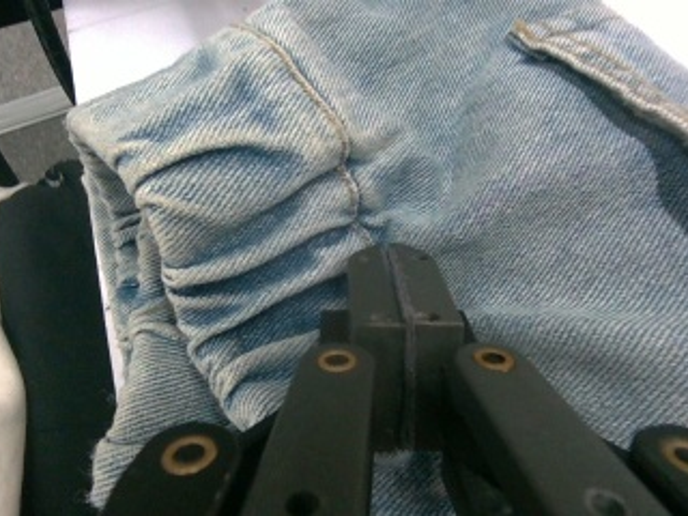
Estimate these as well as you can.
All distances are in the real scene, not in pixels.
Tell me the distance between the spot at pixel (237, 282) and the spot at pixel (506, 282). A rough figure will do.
0.06 metres
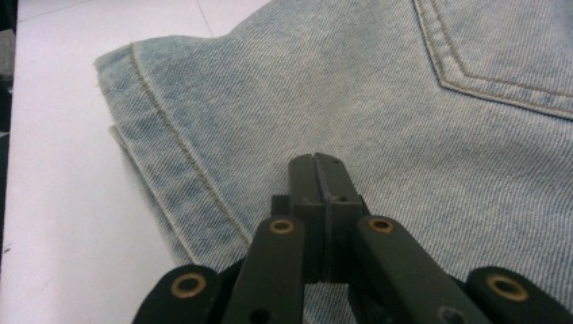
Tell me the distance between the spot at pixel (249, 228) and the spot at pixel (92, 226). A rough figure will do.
0.07 metres
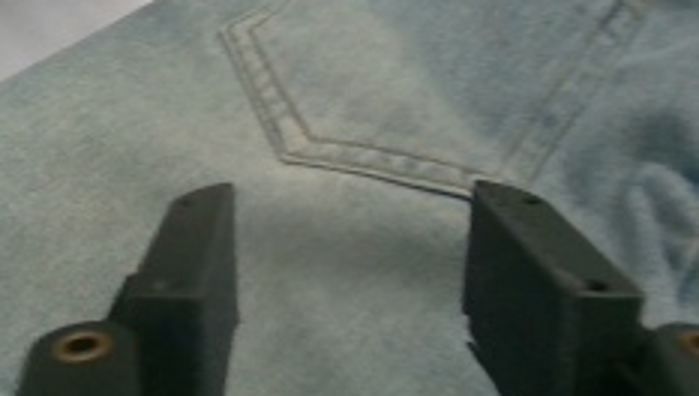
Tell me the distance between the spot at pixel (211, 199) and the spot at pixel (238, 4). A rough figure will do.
0.12 metres
